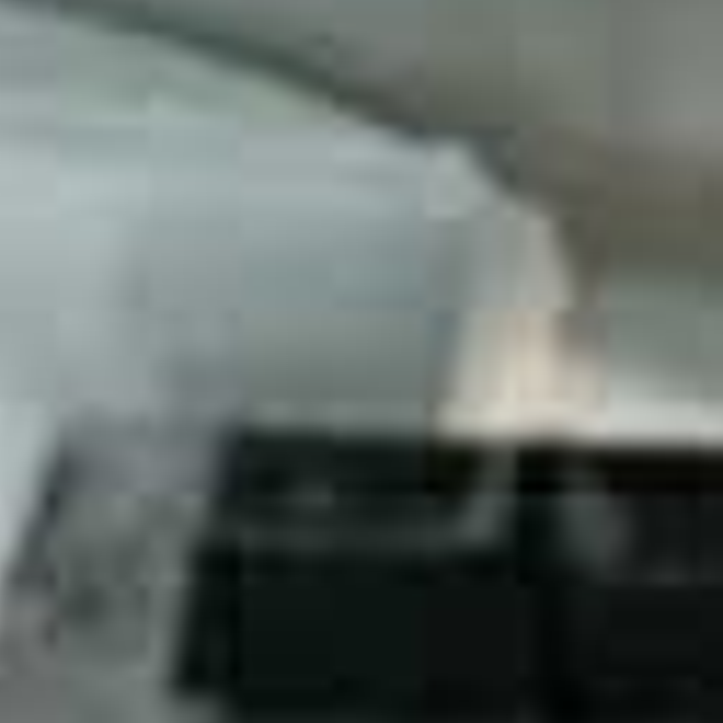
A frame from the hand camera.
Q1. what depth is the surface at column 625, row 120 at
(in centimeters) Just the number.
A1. 8.0

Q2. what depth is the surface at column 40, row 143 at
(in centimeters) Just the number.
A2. 6.1

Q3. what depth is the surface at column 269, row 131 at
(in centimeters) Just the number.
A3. 6.8

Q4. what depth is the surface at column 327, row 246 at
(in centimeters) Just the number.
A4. 6.1

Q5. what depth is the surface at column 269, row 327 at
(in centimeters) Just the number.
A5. 6.1

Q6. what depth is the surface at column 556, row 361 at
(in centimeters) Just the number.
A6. 7.7

